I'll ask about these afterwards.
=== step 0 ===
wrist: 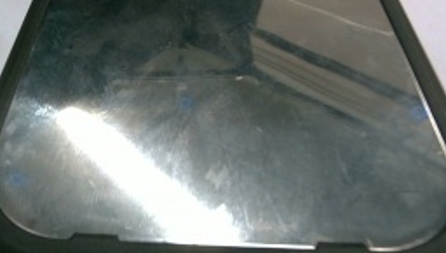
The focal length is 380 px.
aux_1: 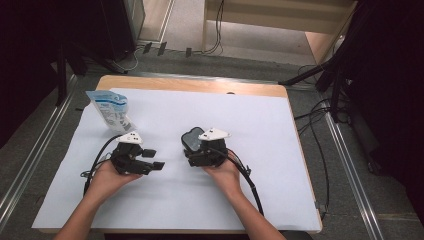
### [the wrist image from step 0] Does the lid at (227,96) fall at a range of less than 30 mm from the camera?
no

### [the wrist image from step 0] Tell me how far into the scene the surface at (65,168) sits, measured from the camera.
68 mm

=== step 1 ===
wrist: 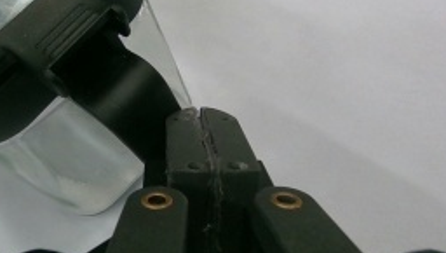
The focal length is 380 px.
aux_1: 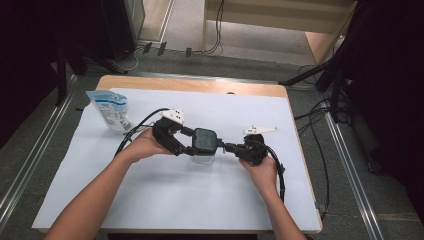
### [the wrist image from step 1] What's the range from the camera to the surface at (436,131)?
147 mm

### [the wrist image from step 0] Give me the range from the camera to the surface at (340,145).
78 mm

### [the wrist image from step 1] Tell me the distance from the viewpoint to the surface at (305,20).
186 mm

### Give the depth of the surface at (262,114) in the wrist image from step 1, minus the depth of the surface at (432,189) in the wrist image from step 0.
89 mm

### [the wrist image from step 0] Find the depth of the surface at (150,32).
89 mm

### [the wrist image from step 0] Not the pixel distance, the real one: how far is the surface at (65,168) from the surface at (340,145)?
53 mm

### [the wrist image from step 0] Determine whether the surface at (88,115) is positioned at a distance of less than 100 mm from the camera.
yes

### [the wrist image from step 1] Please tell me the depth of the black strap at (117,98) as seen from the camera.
73 mm

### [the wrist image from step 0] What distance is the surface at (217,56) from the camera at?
87 mm

